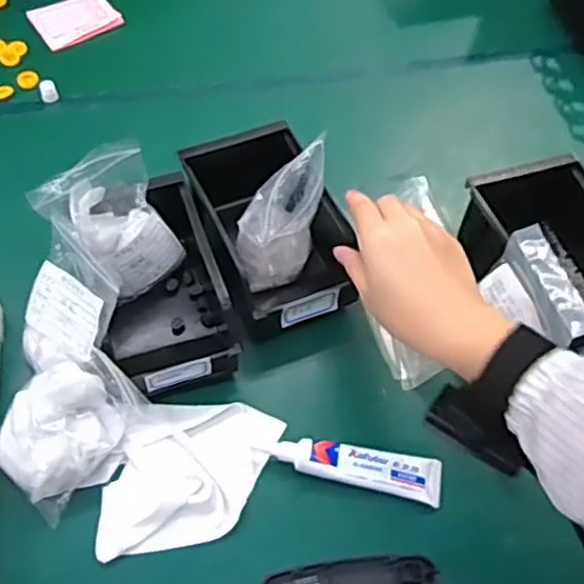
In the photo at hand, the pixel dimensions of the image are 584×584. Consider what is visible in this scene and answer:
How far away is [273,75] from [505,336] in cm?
47.7

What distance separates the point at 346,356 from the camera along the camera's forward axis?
64.1cm

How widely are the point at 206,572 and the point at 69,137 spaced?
45.2 centimetres

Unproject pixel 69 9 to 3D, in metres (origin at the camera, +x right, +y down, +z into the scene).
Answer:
(-0.266, -0.335, 0.844)

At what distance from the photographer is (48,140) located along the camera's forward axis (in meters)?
0.705

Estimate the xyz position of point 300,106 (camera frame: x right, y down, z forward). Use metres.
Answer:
(0.008, -0.199, 0.771)

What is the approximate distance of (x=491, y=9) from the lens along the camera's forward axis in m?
0.936

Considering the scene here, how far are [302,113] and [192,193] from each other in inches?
8.49

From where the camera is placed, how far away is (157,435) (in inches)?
21.15

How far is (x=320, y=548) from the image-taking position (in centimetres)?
50.5

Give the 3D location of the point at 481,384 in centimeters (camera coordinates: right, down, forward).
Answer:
(11.7, 5.8, 43.5)

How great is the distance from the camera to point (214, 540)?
1.643 feet

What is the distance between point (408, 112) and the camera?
0.782 m

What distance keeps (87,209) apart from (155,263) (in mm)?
76

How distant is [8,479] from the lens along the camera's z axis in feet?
1.679

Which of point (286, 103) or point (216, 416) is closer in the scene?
point (216, 416)

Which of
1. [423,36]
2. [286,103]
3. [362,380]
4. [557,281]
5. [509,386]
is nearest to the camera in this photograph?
[509,386]

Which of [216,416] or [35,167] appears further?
[35,167]

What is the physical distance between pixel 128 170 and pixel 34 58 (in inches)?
12.80

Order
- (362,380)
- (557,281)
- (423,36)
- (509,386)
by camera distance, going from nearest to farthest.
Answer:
(509,386) < (557,281) < (362,380) < (423,36)

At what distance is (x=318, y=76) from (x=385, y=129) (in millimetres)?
102

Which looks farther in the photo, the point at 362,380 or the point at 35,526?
the point at 362,380

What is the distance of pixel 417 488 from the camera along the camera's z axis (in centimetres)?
52.4
